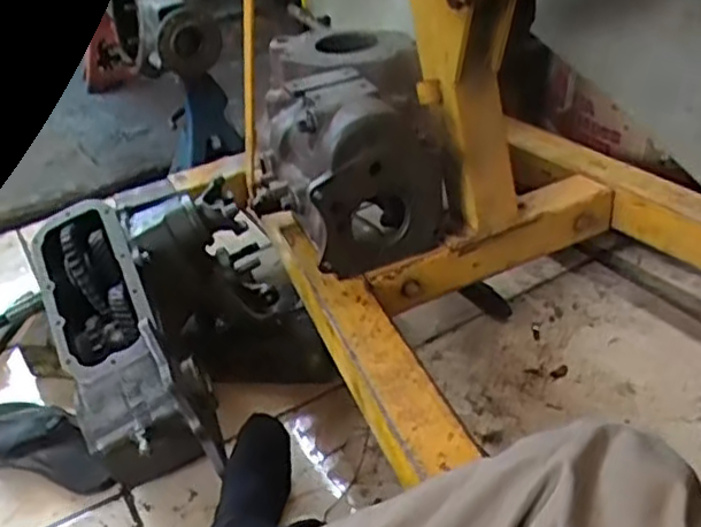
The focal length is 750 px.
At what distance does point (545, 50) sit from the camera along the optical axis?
44.65 inches

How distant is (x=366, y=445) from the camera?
93.3cm

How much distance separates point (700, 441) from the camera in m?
0.88

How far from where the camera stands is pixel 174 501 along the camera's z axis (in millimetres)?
907

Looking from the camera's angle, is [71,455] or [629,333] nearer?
[71,455]

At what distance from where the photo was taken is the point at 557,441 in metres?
0.52

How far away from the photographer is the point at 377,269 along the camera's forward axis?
957 mm

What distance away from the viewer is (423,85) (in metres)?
0.94

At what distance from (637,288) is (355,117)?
1.696ft

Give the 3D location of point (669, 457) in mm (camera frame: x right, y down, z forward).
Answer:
(202, 122, 473)

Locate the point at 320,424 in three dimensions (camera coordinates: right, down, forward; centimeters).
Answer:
(-4.0, 21.2, 99.1)

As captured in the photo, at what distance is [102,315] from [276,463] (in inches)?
11.17

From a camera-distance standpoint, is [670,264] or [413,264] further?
[670,264]

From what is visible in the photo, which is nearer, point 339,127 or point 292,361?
point 339,127

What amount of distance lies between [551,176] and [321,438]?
1.767 ft

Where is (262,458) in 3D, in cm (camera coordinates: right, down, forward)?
(-10.0, 22.2, 85.2)

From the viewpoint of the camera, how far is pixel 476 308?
112.0cm

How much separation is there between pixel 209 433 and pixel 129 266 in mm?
227

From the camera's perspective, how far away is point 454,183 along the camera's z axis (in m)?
0.99

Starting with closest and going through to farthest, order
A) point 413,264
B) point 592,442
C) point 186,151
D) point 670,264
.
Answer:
1. point 592,442
2. point 413,264
3. point 670,264
4. point 186,151

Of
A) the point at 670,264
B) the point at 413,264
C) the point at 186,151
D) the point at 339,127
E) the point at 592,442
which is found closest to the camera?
the point at 592,442

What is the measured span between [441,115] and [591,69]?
0.892 ft

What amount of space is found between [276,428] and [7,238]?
74.1 centimetres
